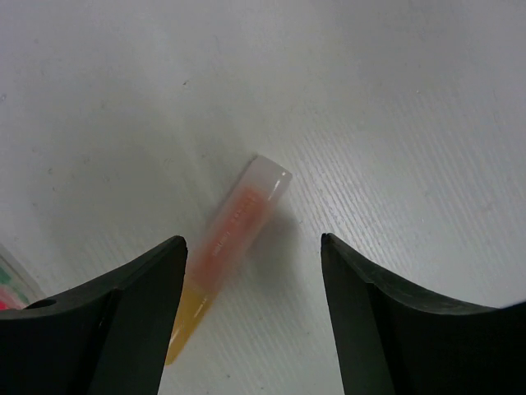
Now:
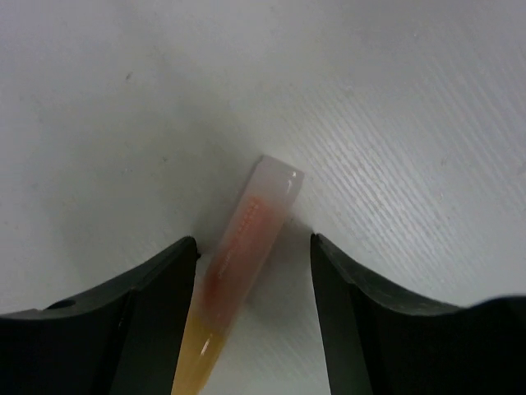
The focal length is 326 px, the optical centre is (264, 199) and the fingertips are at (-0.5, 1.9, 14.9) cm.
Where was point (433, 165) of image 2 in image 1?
[418, 195]
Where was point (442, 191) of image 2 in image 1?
[423, 217]
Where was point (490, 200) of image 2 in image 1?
[459, 230]
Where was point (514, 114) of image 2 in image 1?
[484, 165]
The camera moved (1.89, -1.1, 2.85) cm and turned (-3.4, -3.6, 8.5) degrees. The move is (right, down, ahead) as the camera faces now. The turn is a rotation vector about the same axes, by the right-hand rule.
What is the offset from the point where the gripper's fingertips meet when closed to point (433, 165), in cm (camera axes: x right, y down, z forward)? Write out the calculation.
In image 1: (418, 195)
Lens distortion: small
With the camera's turn undone = (418, 195) rotated by (3.4, 3.6, -8.5) degrees = (441, 150)
Disparity in y = 150 - 165 = -15 px
Pixels from centre = 150 - 199 = -49 px
Depth = (focal length · move down - pixels from centre · move ahead) / disparity = (326 · (-1.1) - (-49) · 2.85) / (-15) = (-358.6 - (-139.65)) / (-15) = -218.95 / (-15) = 14.6 cm
Right of the camera = (x - centre x) · depth / focal length = (433 - 264) · 14.6 / 326 = 7.6 cm
Down from the camera = (y - centre y) · depth / focal length = (165 - 199) · 14.6 / 326 = -1.5 cm
Offset = (right, down, depth) - fingertips = (7.6, -1.5, 14.6) - (-0.5, 1.9, 14.9) = (8.1, -3.4, -0.3) cm
Would the fingertips close on that exact spot? no
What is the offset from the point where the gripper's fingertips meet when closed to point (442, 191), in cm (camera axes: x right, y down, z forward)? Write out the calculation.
In image 1: (423, 217)
Lens distortion: small
With the camera's turn undone = (423, 217) rotated by (3.4, 3.6, -8.5) degrees = (449, 172)
Disparity in y = 172 - 191 = -19 px
Pixels from centre = 172 - 199 = -27 px
Depth = (focal length · move down - pixels from centre · move ahead) / disparity = (326 · (-1.1) - (-27) · 2.85) / (-19) = (-358.6 - (-76.95)) / (-19) = -281.65 / (-19) = 14.8 cm
Right of the camera = (x - centre x) · depth / focal length = (442 - 264) · 14.8 / 326 = 8.1 cm
Down from the camera = (y - centre y) · depth / focal length = (191 - 199) · 14.8 / 326 = -0.4 cm
Offset = (right, down, depth) - fingertips = (8.1, -0.4, 14.8) - (-0.5, 1.9, 14.9) = (8.6, -2.3, -0.1) cm
Would the fingertips close on that exact spot? no
